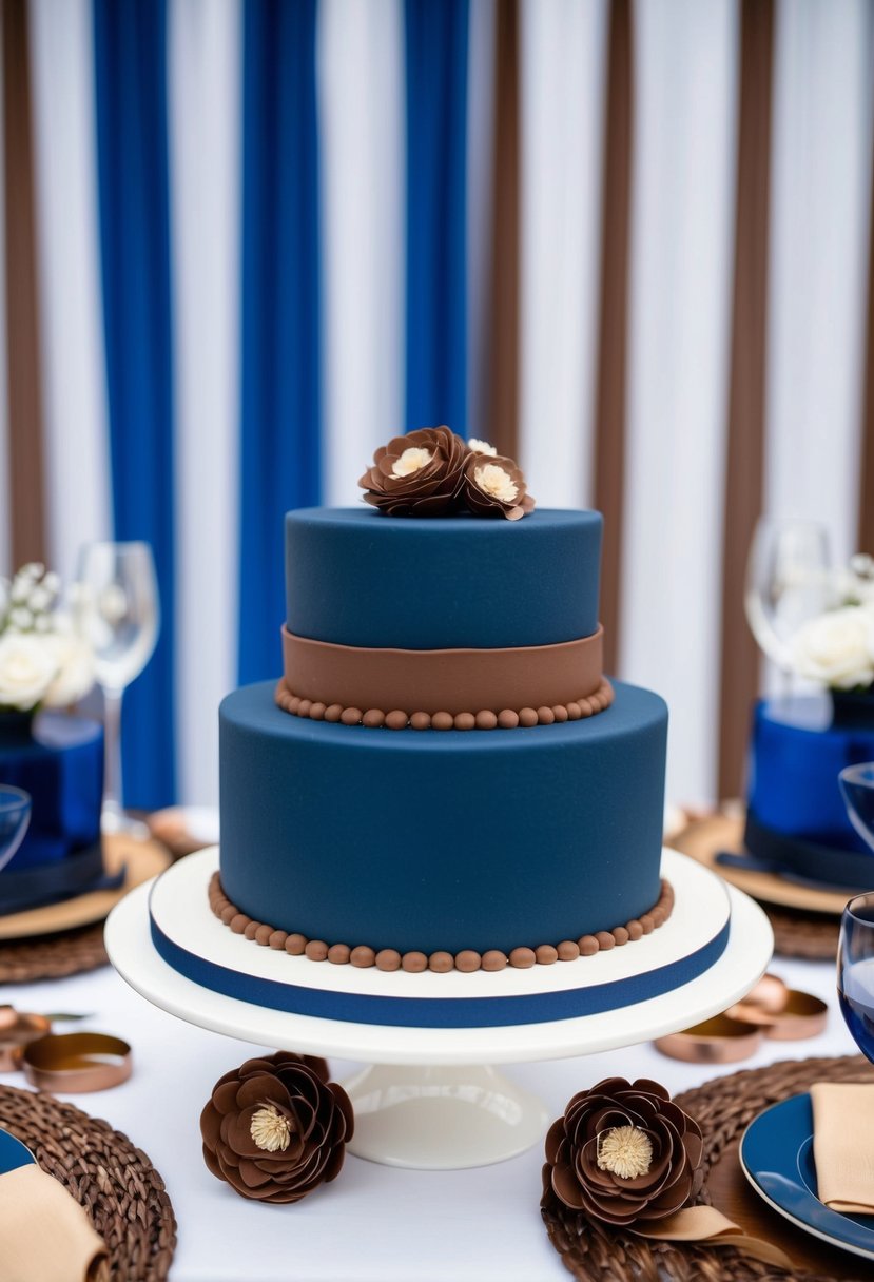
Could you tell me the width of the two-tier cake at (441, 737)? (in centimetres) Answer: Around 21.1 cm.
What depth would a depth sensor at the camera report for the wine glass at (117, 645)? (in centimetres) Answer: Around 142.4 cm.
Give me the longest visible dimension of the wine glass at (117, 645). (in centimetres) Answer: Around 20.3 cm.
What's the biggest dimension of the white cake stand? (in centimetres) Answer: Around 29.8 cm.
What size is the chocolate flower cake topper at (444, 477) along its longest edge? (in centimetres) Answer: Around 7.8 cm.
